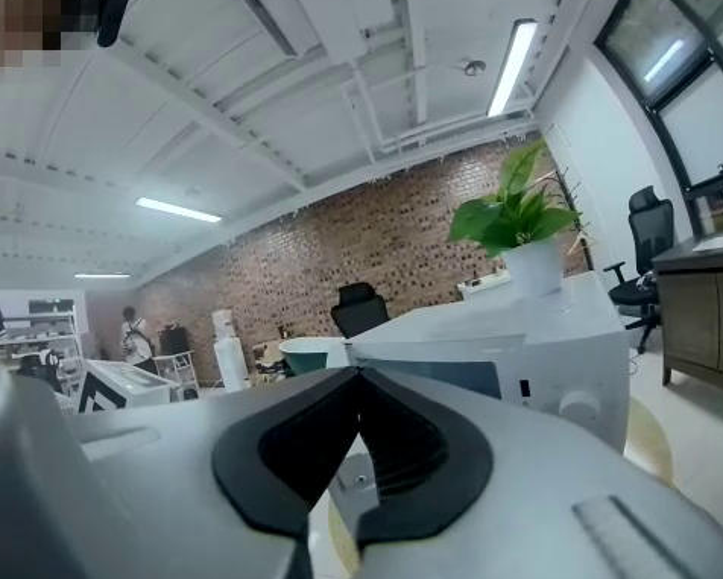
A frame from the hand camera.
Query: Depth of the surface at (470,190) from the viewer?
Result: 2.59 m.
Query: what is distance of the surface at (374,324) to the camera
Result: 1.99 m.
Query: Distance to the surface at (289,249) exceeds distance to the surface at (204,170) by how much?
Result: 1.01 m.
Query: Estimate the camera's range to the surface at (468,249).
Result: 2.64 m.
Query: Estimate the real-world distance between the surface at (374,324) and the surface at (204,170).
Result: 2.71 m.
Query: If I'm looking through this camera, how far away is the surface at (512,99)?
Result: 1.96 m.
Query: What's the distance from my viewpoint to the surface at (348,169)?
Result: 3.04 m.
